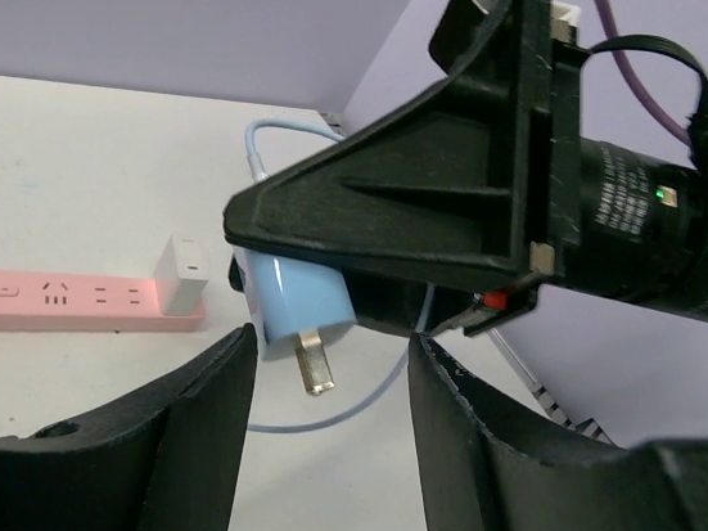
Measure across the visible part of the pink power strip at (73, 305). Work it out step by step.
Actual size: about 4.8 cm
Edge pixels: (73, 275), (73, 331)
Apparent size = 331 - 275 = 56 px
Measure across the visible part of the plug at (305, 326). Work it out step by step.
Actual size: about 4.0 cm
Edge pixels: (287, 259), (323, 392)
Apparent size = sqrt((323 - 287)^2 + (392 - 259)^2) = 138 px
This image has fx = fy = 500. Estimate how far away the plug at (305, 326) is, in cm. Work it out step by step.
Depth = focal length * actual size / apparent size = 500 * 4.0 / 138 = 14.5 cm
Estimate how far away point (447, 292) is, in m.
0.185
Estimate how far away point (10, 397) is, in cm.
37.9
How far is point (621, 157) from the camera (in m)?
0.175
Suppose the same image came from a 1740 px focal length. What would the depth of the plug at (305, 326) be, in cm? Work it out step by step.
Depth = focal length * actual size / apparent size = 1740 * 4.0 / 138 = 50.4 cm
